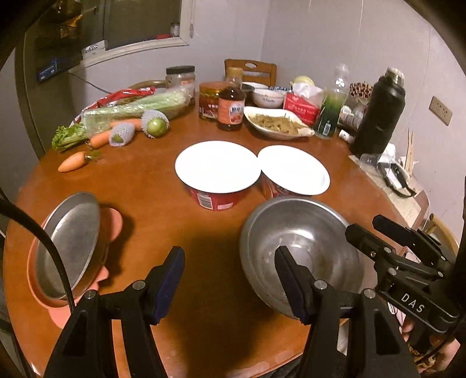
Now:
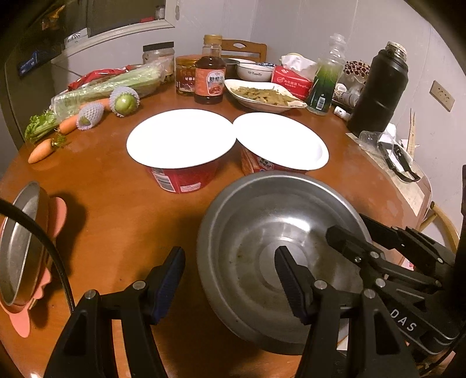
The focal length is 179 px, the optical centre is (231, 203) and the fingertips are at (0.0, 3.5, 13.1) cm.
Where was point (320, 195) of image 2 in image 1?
[323, 213]
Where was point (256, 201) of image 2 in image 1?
[276, 217]
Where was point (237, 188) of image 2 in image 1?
[264, 208]
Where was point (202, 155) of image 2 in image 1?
[236, 181]
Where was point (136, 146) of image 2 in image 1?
[183, 173]
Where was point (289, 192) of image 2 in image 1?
[299, 210]
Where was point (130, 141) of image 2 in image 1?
[178, 167]
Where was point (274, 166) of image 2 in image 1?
[288, 192]
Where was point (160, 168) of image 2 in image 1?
[206, 192]
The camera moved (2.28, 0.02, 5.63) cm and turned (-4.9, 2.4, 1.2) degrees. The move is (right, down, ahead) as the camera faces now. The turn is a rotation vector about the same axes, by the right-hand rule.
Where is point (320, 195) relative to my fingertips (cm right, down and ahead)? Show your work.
Same point in image 1: (323, 213)
Lens distortion: small
With the camera's turn undone = (323, 213) rotated by (4.9, -2.4, -1.2) degrees = (314, 196)
Shift in x = 314 - 320 = -6 px, too small to triangulate
Estimated depth: about 15.4 cm
Right of the camera: about 8.4 cm
Down from the camera: about -0.7 cm
From the fingertips = (right, down, depth) - fingertips = (8.4, -0.7, 15.4) - (0.0, 3.5, 13.1) = (8.4, -4.2, 2.3) cm
Between the fingers? no
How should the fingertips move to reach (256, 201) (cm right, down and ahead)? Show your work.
Same point in image 1: (276, 217)
Lens distortion: too large to triangulate
Estimated depth: about 15.1 cm
Right of the camera = (x - centre x) * depth / focal length = (256 - 231) * 15.1 / 179 = 2.1 cm
Down from the camera = (y - centre y) * depth / focal length = (201 - 203) * 15.1 / 179 = -0.2 cm
From the fingertips = (right, down, depth) - fingertips = (2.1, -0.2, 15.1) - (0.0, 3.5, 13.1) = (2.1, -3.7, 2.0) cm
Between the fingers? no
